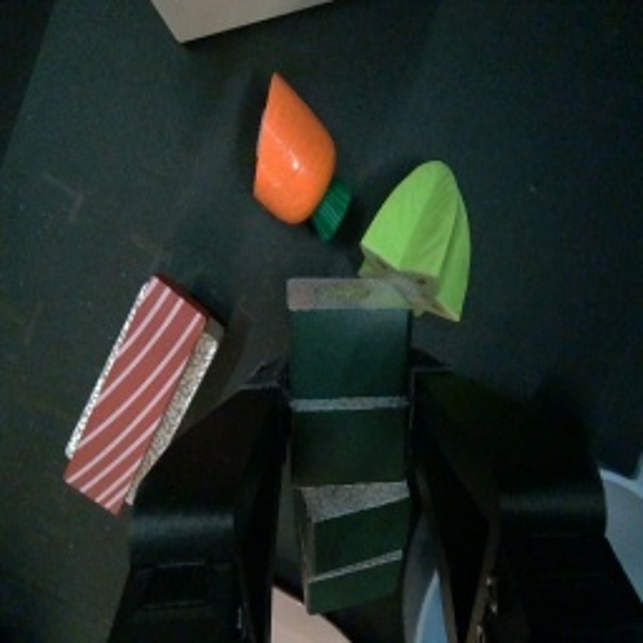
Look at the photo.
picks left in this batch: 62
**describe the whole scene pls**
Several toy food pieces lie on a dark surface: an orange carrot with a green top, a bright green wedge-like piece and a striped red block resting on a pale speckled one. Dark green blocks with pale edges sit between the black gripper fingers. Parts of pale blue and pinkish items show along the bottom and right edges.

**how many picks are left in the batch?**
There are 62 picks left.

**How far back from the lens is the carrot at (292, 144)? Use a full sentence.**
In camera coordinates, the carrot at (292, 144) has a depth of 0.16 m.

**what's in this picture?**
A wrist-camera view of a black gripper above a dark surface with toy food pieces, including a carrot, a light green piece and a red-and-white striped one.

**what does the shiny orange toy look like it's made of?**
Painted wood or plastic

**Which one's nearer, pixel (159, 307) or pixel (588, 475)? Use a full sentence.**
Looking at pixel (159, 307) and pixel (588, 475), the camera sits closer to pixel (588, 475).

